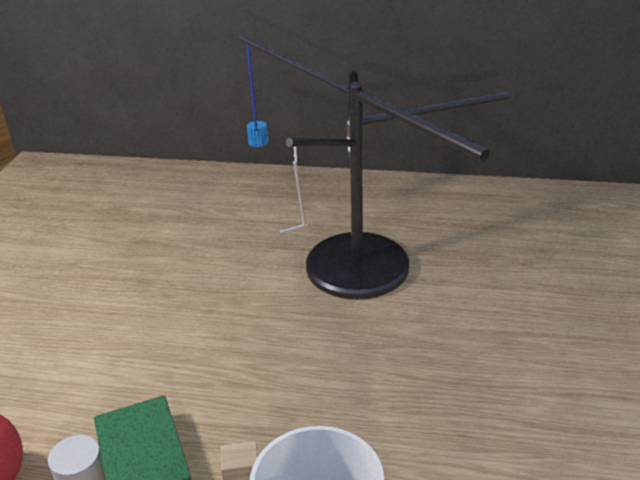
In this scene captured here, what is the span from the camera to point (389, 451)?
66.1 centimetres

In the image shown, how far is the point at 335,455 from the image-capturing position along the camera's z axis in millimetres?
547

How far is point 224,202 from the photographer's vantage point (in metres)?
1.019

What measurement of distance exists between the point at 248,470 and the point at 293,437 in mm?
108

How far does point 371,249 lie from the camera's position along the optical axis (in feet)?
2.924

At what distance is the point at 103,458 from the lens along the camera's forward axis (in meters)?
0.631

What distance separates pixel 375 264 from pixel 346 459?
351mm

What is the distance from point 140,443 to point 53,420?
0.116m

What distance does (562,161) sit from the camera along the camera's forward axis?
102.0 cm

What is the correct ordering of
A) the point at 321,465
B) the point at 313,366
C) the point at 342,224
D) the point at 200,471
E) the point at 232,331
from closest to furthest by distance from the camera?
1. the point at 321,465
2. the point at 200,471
3. the point at 313,366
4. the point at 232,331
5. the point at 342,224

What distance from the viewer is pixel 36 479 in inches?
25.59

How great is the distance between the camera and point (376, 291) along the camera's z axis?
830mm

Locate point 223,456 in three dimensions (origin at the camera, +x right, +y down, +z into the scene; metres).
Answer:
(-0.081, 0.183, 0.630)

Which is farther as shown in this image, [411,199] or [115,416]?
[411,199]

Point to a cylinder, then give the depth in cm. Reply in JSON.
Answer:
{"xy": [76, 459], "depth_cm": 62.9}

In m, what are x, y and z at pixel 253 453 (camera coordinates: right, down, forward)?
(-0.056, 0.181, 0.631)

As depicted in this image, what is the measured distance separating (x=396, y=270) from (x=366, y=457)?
0.355m

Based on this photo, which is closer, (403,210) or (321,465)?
(321,465)
